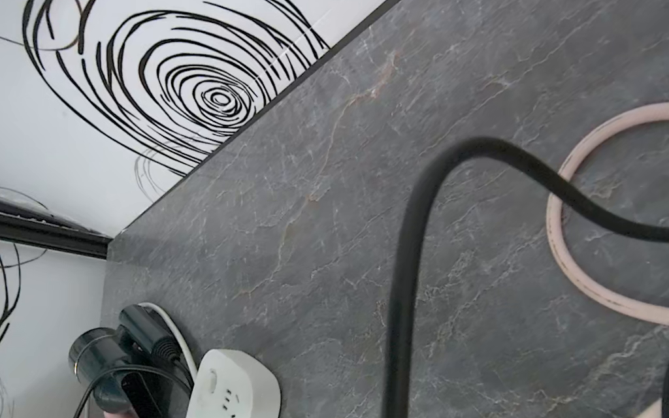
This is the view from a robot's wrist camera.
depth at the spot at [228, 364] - 36.8 cm
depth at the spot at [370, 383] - 28.6 cm
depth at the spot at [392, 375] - 7.7 cm
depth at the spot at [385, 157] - 33.3 cm
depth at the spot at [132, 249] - 68.8 cm
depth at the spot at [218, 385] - 37.0 cm
